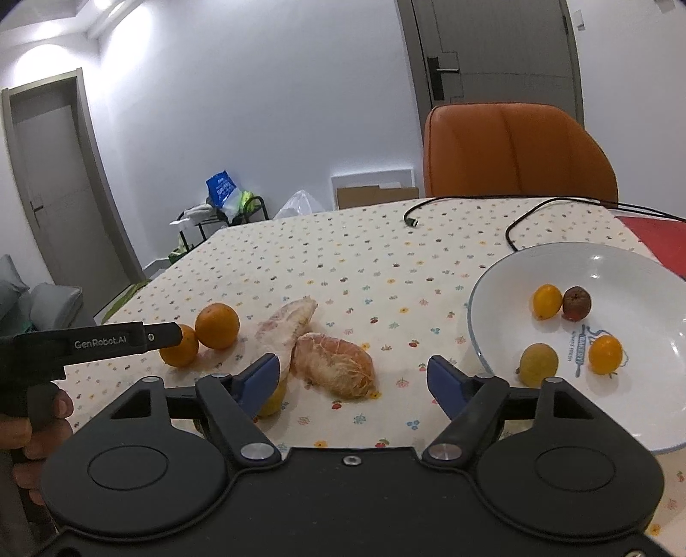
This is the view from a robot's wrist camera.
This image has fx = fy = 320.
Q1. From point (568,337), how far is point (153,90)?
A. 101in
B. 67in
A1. A. 101in

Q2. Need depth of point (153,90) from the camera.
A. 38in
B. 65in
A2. B. 65in

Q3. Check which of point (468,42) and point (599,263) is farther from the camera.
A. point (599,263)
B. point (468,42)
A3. B. point (468,42)

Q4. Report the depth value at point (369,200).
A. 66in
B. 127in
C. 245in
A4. A. 66in

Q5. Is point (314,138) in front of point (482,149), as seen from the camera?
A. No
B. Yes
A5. A. No

